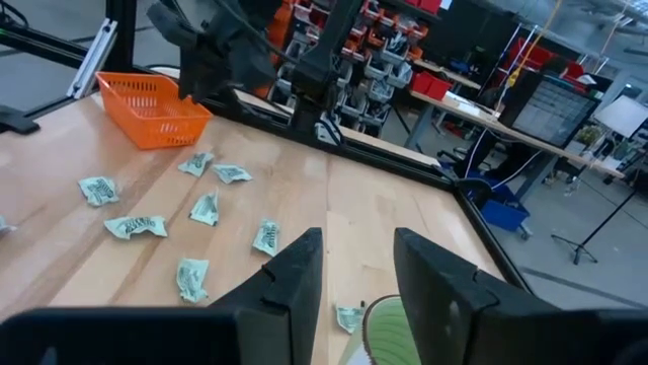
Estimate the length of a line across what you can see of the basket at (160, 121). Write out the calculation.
True size ≈ 15.6 cm
Edges: (105, 109), (211, 115)
Size in the image = √((211 − 105)² + (115 − 109)²) = 106 px
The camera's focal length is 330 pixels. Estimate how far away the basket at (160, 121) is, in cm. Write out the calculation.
Distance = focal length × true size ÷ size in the image = 330 × 15.6 ÷ 106 = 48.6 cm
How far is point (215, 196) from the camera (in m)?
0.432
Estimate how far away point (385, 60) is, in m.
2.072
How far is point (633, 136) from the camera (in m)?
2.289
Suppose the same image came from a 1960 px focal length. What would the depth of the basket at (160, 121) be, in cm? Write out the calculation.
Distance = focal length × true size ÷ size in the image = 1960 × 15.6 ÷ 106 = 288.5 cm
